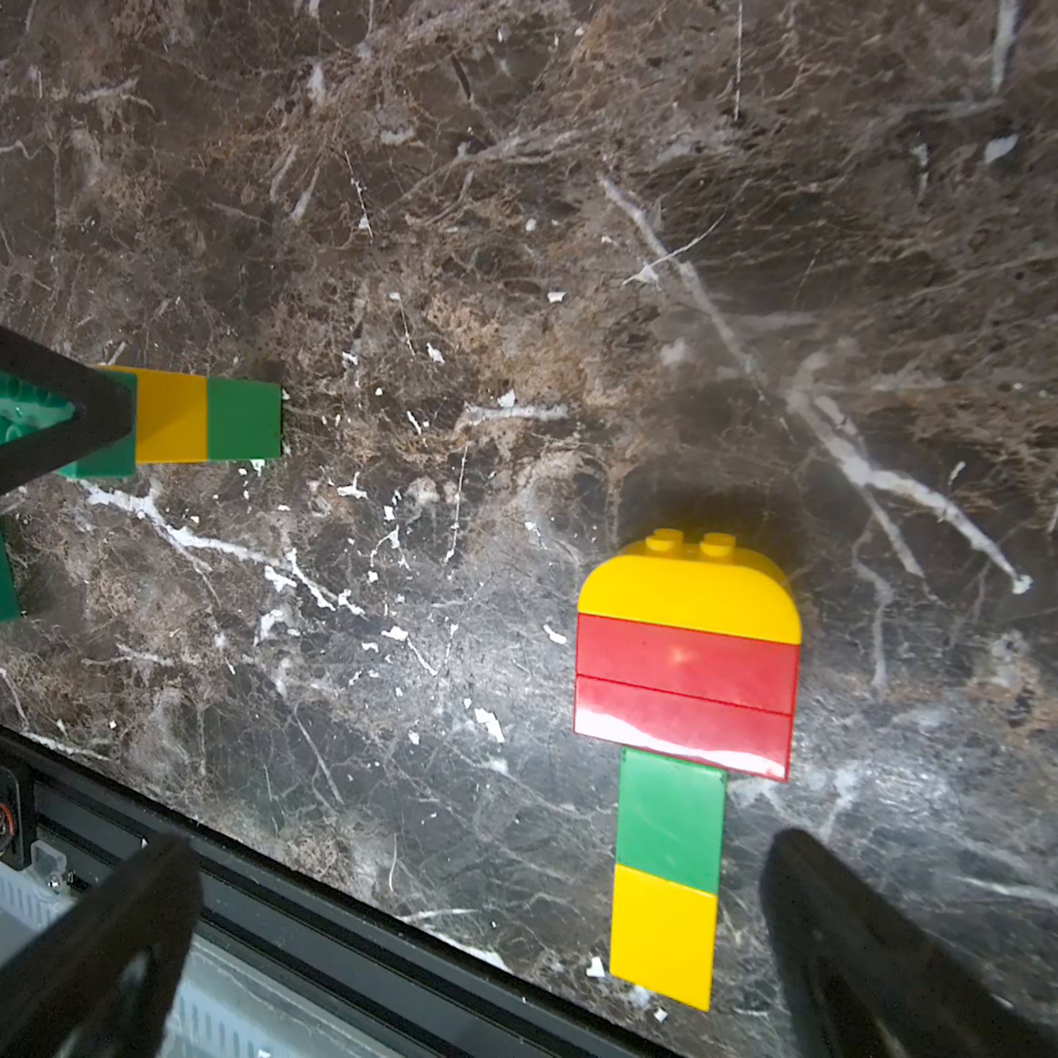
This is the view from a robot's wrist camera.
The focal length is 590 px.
I'd like to know the width of the green brick at [668, 791]. Report lengths in cm. Leave out the unit.

3.1

The yellow brick at [662, 912] is how far from the camera? Report lengths in cm. Leave out the unit.

19.0

I'm curious how wide the yellow brick at [662, 912] is. Report lengths in cm. Leave out the unit.

3.2

distance camera the green brick at [668, 791]
Report lengths in cm. Leave out the unit.

18.5

